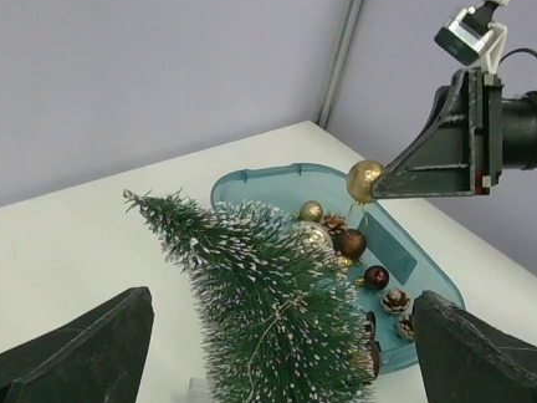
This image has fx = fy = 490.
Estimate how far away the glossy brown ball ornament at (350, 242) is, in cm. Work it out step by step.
Physical span: about 4.7 cm
Edge pixels: (340, 232), (362, 254)
Span in the image = sqrt((362 - 340)^2 + (254 - 232)^2) = 31 px
Distance from the camera = focal length * physical span / span in the image = 490 * 4.7 / 31 = 74.3 cm
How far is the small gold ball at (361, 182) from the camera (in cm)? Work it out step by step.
Physical span: about 3.5 cm
Edge pixels: (356, 200), (369, 160)
Span in the image = sqrt((369 - 356)^2 + (200 - 160)^2) = 42 px
Distance from the camera = focal length * physical span / span in the image = 490 * 3.5 / 42 = 40.8 cm
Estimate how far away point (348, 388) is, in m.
0.279
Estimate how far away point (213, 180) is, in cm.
84.7
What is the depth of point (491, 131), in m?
0.372
